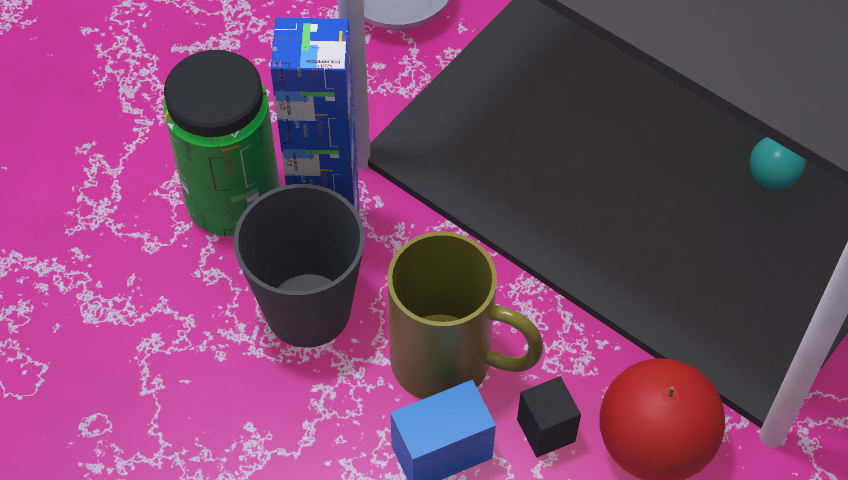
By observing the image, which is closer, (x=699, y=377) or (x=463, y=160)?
(x=699, y=377)

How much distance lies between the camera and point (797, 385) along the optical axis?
941 mm

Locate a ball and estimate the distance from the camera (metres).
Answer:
(775, 165), 1.087 metres

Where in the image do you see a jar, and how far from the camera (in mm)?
(220, 137), 1001 mm

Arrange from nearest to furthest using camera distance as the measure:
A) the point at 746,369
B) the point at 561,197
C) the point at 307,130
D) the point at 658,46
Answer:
1. the point at 658,46
2. the point at 307,130
3. the point at 746,369
4. the point at 561,197

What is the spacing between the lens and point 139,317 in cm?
107.0

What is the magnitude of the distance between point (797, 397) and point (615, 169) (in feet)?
0.812

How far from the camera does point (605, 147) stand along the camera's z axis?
113.7cm

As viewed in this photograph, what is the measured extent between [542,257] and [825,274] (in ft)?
0.661

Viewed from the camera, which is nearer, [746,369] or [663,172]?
[746,369]

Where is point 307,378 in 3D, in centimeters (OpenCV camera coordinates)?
(-8.0, 9.5, 104.5)

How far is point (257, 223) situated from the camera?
3.337 feet

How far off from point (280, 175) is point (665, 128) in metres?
0.292

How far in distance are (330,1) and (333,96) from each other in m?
0.303

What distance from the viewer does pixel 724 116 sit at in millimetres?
1153

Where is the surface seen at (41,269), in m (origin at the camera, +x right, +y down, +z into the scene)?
(-0.275, 0.021, 1.090)

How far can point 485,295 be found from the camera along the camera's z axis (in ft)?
3.293

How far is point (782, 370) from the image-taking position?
1040mm

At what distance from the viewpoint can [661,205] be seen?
111.0cm
